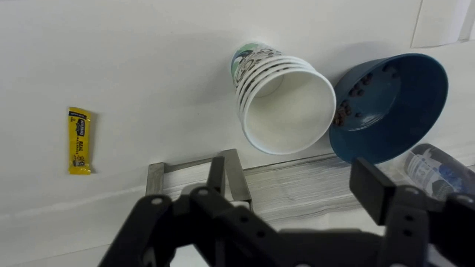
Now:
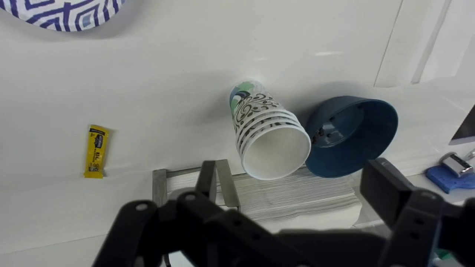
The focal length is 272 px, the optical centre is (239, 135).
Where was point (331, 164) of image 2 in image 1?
[364, 149]
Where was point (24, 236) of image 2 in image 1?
[12, 248]
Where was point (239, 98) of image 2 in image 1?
[241, 58]
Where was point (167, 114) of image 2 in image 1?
[158, 90]
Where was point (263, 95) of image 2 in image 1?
[269, 50]
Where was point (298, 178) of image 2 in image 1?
[324, 170]
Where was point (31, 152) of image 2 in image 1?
[6, 143]
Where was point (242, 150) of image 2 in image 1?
[242, 111]
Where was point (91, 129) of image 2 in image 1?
[70, 113]
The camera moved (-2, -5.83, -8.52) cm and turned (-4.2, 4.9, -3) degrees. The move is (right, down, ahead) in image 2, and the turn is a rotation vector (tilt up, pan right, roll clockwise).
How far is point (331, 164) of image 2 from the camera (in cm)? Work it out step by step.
In image 1: (364, 149)
Lens distortion: small
Without the rotation = (364, 149) rotated by (4.2, -4.9, 3) degrees = (336, 135)
Parallax in y = 135 - 164 = -29 px
Pixels from centre = 135 - 135 = 0 px
Depth = (focal length · move down - pixels from centre · move ahead) / parallax = (272 · (-5.83) - 0 · (-8.52)) / (-29) = (-1585.76 - 0) / (-29) = -1585.76 / (-29) = 54.7 cm
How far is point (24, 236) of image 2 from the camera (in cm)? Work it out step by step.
In image 1: (12, 248)
Lens distortion: small
Without the rotation = (12, 248) rotated by (4.2, -4.9, 3) degrees = (-29, 220)
Parallax in x = -29 - 24 = -53 px
Pixels from centre = -29 - 239 = -268 px
Depth = (focal length · move right - pixels from centre · move ahead) / parallax = (272 · (-2) - (-268) · (-8.52)) / (-53) = (-544 - 2283.36) / (-53) = -2827.36 / (-53) = 53.3 cm
